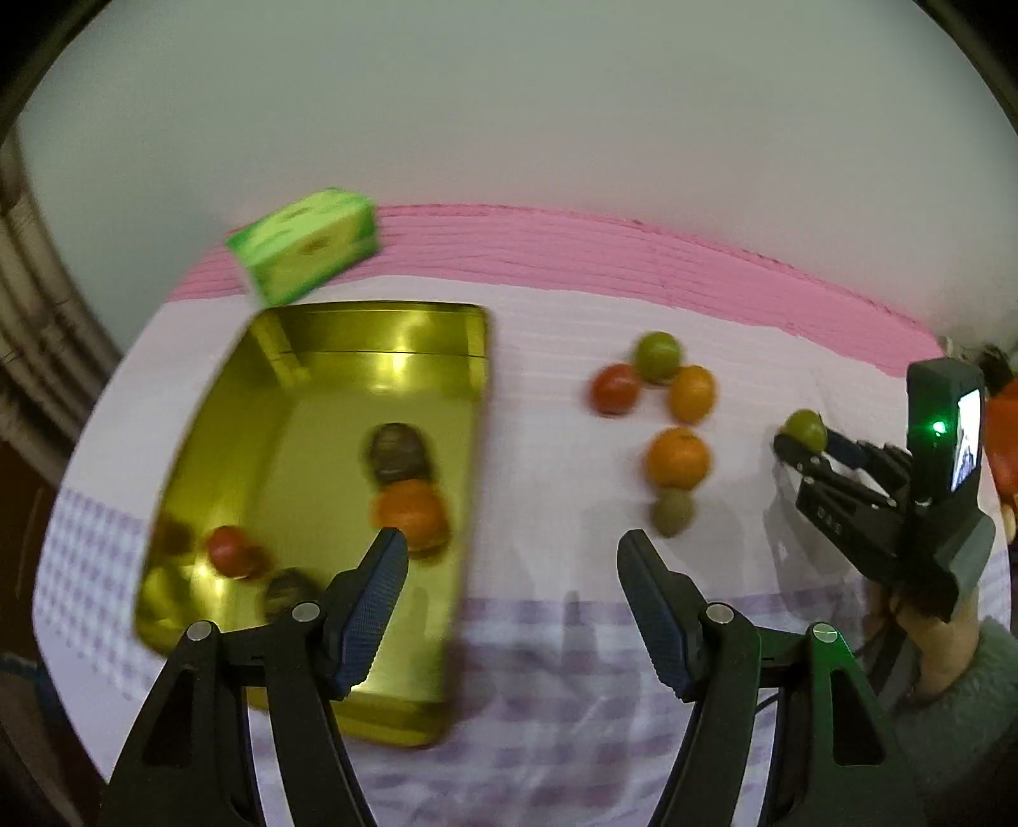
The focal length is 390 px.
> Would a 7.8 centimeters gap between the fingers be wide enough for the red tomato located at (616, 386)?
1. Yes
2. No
1.
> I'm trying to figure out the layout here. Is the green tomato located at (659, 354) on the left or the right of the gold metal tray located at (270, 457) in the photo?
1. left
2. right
2.
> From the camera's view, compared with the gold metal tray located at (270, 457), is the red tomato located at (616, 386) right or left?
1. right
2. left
1.
